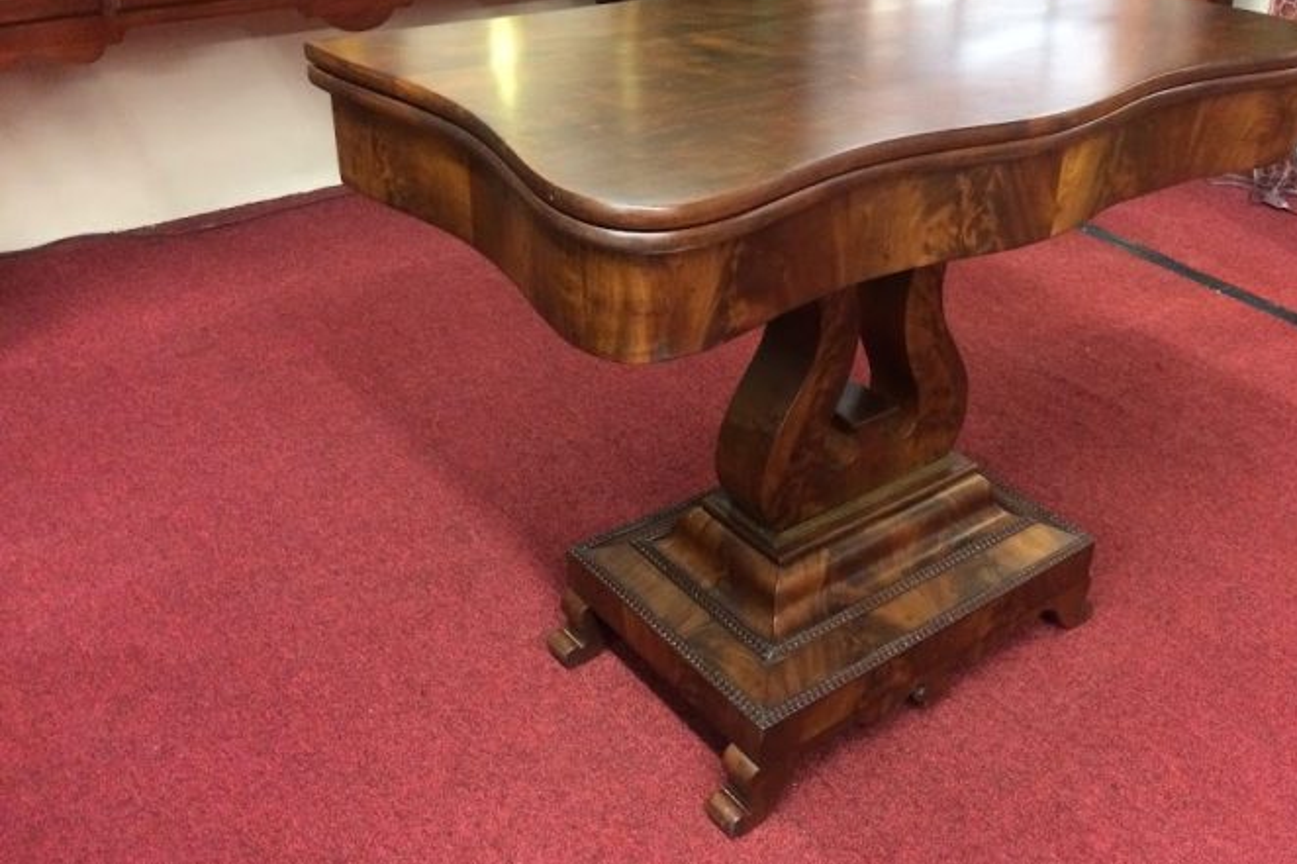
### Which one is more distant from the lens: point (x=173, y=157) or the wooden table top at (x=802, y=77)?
Point (x=173, y=157) lies farther out.

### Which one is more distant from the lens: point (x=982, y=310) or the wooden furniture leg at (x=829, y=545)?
Point (x=982, y=310) lies farther out.

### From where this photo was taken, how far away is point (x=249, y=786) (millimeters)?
Point (x=249, y=786) sits about 1963 millimeters away.

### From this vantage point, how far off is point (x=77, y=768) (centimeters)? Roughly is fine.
That's 198 centimeters.

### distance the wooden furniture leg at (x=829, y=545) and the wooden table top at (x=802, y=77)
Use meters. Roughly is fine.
Estimated: 0.50 meters.

